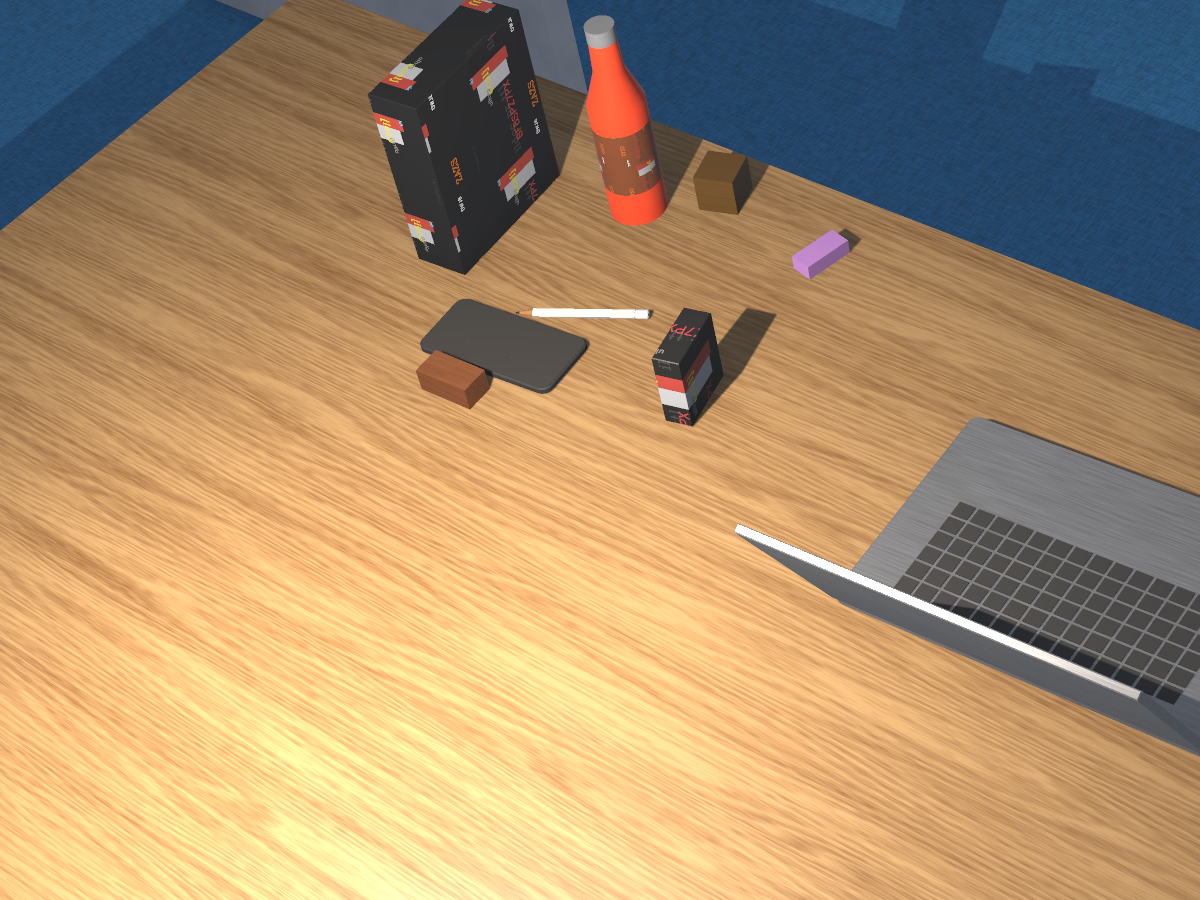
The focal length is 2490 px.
Prompt: How far does the phone near <505, 345> sit from the block near <722, 182>? Give it in feet.
Response: 0.9ft.

Prompt: is the camera less than 10ft away from the phone near <505, 345>
Response: Yes.

Prompt: What distance is pixel <510, 0> from the camera at? Give it in feet.
Response: 11.5ft.

Prompt: How much more depth does pixel <549, 64> have than the block near <722, 182>? Give it in feet.
Response: 3.4ft.

Prompt: What is the Euclidean distance between pixel <776, 478> and pixel <510, 0>? Give it in feet.
Response: 4.7ft.

